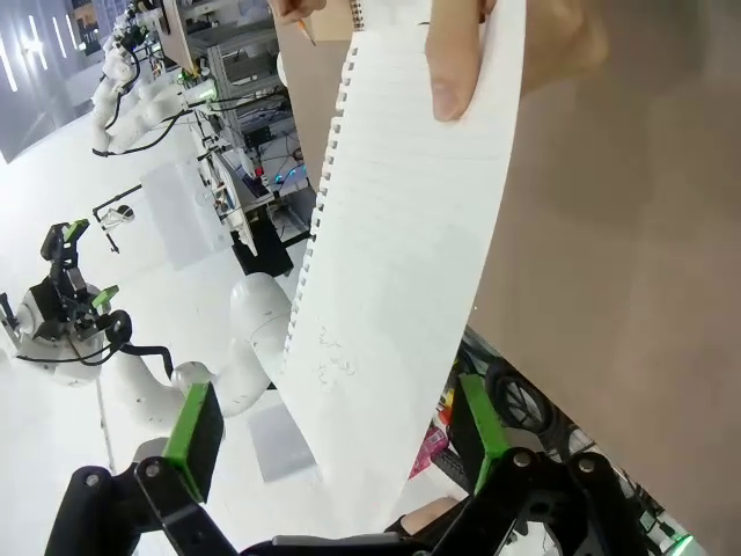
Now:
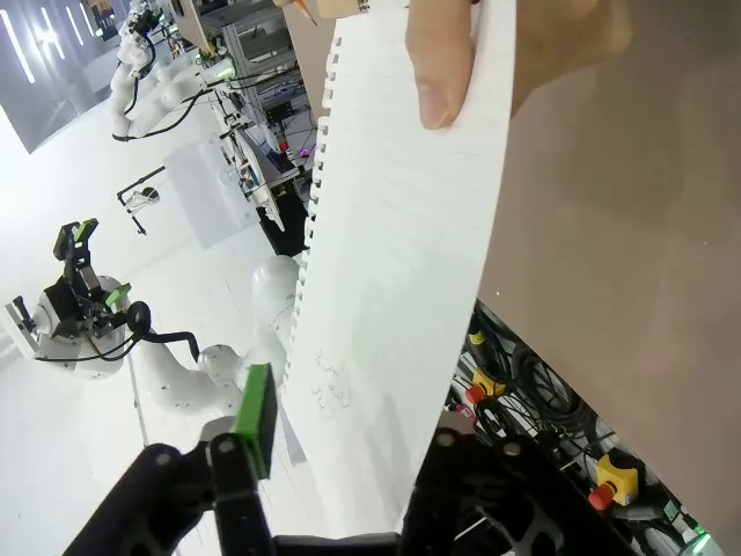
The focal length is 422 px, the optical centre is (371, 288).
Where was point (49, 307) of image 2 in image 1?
[33, 306]
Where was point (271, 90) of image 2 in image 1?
[249, 115]
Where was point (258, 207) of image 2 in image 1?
[232, 231]
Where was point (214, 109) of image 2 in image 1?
[193, 131]
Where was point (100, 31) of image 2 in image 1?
[83, 45]
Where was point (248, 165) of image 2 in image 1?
[224, 187]
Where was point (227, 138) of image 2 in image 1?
[204, 160]
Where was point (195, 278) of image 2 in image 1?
[165, 300]
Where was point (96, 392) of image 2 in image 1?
[63, 410]
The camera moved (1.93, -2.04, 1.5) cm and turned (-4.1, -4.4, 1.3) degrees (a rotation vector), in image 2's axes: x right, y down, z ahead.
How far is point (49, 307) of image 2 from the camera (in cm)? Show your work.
Match in image 1: (33, 306)
Lens distortion: too large to triangulate
Depth by eye ≈ 43.0 cm
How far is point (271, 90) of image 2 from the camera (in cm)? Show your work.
Match in image 1: (249, 115)
Lens distortion: too large to triangulate
Depth by eye ≈ 212.6 cm
